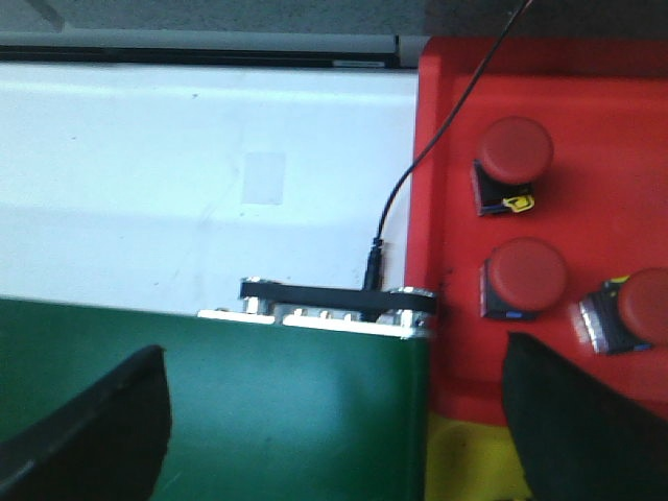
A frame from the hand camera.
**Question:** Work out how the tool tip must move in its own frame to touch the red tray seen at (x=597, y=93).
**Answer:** 0.171 m to the right, then 0.040 m up, then 0.258 m forward

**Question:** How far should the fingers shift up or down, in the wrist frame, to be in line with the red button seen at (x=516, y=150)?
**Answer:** 0.019 m up

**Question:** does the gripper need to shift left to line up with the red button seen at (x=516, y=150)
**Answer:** No

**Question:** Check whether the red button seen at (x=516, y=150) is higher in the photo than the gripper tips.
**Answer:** Yes

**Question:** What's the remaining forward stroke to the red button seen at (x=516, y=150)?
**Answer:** About 0.170 m

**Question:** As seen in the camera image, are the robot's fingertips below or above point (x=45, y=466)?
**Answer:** Above

